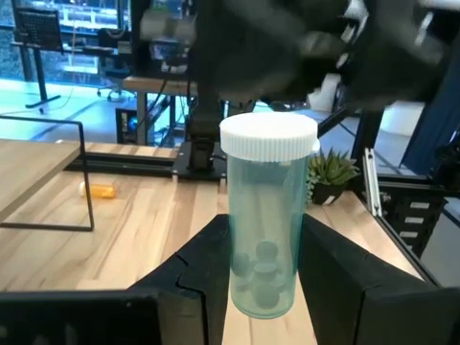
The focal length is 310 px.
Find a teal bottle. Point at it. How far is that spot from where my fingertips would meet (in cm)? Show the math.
Where the fingertips would meet: at (261, 229), depth ≈ 11.0 cm
Teal bottle: at (266, 216), depth ≈ 9.0 cm
Forward = object depth - fingertip depth = 9.0 - 11.0 = -2.0 cm
Right of the fingertips ≈ 0.0 cm
Down from the fingertips ≈ -0.7 cm
Total distance = √(forward² + right² + down²) = √((-2.0)² + 0.0² + (-0.7)²) = 2.1 cm
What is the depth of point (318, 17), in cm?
17.0
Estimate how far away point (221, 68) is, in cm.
15.3
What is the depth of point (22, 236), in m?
0.477
